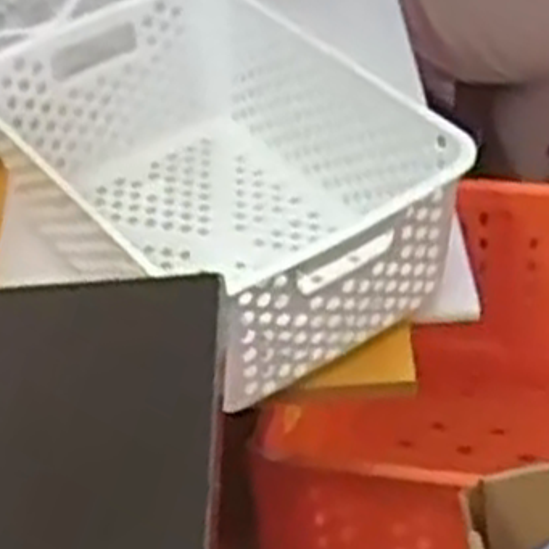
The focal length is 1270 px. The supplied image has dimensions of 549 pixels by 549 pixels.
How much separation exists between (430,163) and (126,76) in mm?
256

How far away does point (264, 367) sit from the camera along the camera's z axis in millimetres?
741

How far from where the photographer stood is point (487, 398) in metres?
1.454

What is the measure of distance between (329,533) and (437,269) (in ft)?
1.170

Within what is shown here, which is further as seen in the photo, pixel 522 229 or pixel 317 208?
pixel 522 229

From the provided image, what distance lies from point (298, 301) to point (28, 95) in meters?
0.282

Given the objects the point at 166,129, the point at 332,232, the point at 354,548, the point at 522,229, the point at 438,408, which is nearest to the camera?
the point at 332,232

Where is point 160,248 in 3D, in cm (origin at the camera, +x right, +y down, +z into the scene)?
(-7.9, -1.8, 88.3)

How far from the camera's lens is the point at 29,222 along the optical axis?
2.939 ft

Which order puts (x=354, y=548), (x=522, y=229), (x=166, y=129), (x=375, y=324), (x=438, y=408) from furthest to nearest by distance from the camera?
(x=438, y=408)
(x=522, y=229)
(x=354, y=548)
(x=166, y=129)
(x=375, y=324)

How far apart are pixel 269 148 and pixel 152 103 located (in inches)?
3.69

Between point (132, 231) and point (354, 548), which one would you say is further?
point (354, 548)

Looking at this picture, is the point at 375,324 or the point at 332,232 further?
the point at 332,232

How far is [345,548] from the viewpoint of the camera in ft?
3.510

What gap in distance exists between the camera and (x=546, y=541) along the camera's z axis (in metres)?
0.793

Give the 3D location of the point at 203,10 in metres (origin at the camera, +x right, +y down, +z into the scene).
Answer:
(-0.051, -0.189, 0.924)

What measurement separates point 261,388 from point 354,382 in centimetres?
6.3

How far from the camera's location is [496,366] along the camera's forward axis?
1.436 m

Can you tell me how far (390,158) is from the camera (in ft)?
2.744

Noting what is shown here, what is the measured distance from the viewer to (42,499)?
51.7cm

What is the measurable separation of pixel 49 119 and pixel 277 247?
18.6 centimetres

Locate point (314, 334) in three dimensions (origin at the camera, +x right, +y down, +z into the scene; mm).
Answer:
(24, 35, 738)

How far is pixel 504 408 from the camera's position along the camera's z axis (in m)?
1.454
